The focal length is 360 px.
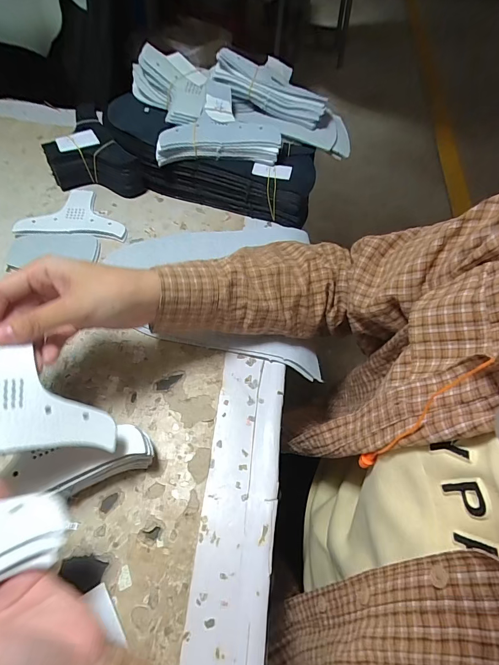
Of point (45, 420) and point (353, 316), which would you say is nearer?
point (45, 420)

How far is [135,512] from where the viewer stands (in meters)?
0.299

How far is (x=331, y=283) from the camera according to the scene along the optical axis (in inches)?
14.02

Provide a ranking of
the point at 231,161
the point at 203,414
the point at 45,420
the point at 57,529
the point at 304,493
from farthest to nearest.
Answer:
the point at 304,493, the point at 231,161, the point at 203,414, the point at 45,420, the point at 57,529

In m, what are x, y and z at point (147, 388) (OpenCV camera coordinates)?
(-0.099, 0.055, 0.353)

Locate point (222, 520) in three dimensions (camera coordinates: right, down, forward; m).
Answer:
(-0.022, 0.154, 0.297)

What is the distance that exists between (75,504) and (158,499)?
68mm

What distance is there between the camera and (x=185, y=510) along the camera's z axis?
0.986 feet

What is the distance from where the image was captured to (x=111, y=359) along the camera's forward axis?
36.5 centimetres

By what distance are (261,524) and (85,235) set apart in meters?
0.372

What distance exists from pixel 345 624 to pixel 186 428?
0.190m

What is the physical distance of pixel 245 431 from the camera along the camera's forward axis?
1.109 feet

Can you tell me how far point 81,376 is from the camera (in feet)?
1.165

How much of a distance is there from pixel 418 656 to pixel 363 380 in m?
0.269

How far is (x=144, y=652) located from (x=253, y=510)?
0.119 metres

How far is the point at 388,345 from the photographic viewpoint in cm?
34.3

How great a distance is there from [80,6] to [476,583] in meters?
2.083

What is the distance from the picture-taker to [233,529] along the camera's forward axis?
0.964 feet

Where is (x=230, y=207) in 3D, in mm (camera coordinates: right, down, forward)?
(-25, -163, 473)

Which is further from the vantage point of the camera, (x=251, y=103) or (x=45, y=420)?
(x=251, y=103)

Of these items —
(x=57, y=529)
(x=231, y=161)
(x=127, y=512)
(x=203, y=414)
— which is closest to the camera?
(x=57, y=529)

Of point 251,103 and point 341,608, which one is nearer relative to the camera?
point 341,608

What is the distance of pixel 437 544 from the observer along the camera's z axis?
212 millimetres
